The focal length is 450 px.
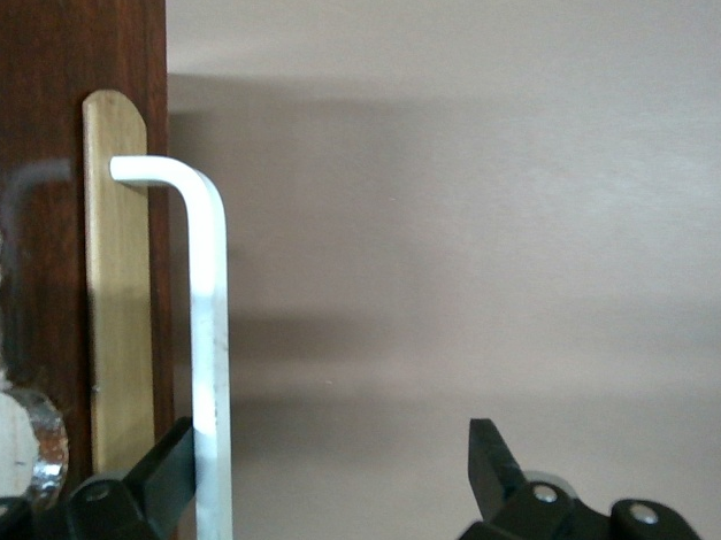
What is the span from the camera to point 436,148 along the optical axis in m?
0.274

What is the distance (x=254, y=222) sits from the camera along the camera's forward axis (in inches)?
11.42

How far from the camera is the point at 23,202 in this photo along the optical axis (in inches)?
4.69

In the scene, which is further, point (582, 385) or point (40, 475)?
point (582, 385)

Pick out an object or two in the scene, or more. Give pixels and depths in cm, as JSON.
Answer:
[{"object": "handle", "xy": [208, 338], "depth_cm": 13.1}]

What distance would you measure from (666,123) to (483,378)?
185 mm

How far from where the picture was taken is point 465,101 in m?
0.272

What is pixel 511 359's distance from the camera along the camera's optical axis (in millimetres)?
271

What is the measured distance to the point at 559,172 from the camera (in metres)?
0.266

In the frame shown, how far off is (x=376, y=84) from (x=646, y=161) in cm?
16.8

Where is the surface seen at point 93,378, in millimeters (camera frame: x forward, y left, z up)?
(133, 80, -33)

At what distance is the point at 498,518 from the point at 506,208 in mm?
209

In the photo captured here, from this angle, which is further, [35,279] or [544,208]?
[544,208]

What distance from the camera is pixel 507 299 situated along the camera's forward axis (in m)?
0.271

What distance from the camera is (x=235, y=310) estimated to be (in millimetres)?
293

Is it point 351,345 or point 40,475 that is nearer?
point 40,475

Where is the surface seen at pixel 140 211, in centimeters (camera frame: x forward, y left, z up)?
(15.0, 7.4, 1.9)

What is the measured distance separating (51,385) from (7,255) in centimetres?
3.7
